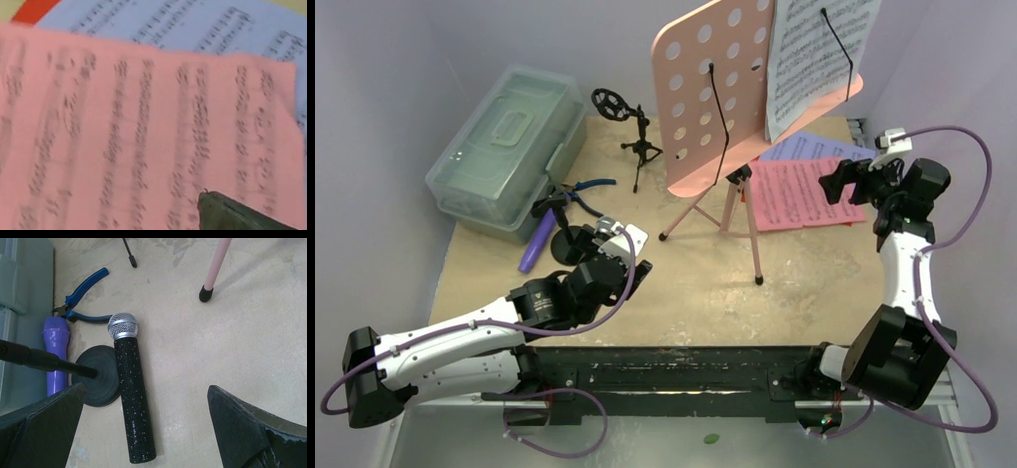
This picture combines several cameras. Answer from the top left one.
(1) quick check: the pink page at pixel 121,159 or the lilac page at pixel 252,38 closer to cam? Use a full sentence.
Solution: Of the pink page at pixel 121,159 and the lilac page at pixel 252,38, the lower depth value goes to the pink page.
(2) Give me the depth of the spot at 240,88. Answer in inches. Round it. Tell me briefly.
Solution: The depth of the spot at 240,88 is 17 in.
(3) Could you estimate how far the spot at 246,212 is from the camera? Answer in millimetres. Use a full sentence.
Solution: The spot at 246,212 lies at roughly 124 mm from the camera.
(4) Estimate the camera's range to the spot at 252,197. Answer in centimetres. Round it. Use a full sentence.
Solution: The distance between the lens and the spot at 252,197 is 38 cm.
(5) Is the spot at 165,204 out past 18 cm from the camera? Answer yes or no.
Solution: Yes.
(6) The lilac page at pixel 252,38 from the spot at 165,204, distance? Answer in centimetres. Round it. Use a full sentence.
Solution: A straight line from the lilac page at pixel 252,38 to the spot at 165,204 would be 18 cm long.
